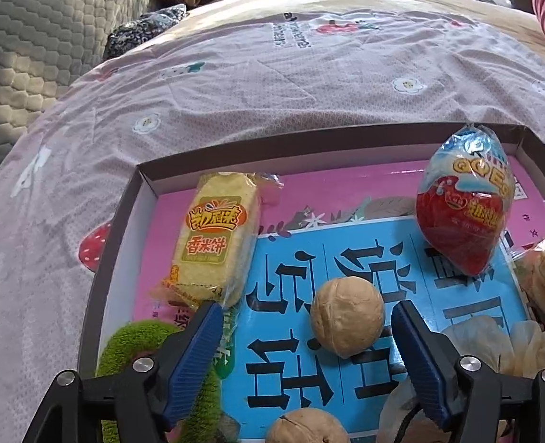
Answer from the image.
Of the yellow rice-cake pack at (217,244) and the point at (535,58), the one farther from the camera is the point at (535,58).
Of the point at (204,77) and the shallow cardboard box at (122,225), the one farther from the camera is the point at (204,77).
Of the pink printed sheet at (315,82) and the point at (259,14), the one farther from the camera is the point at (259,14).
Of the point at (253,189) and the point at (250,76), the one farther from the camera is the point at (250,76).
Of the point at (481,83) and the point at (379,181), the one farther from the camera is the point at (481,83).
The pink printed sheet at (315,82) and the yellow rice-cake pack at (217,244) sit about 21 cm from each other.
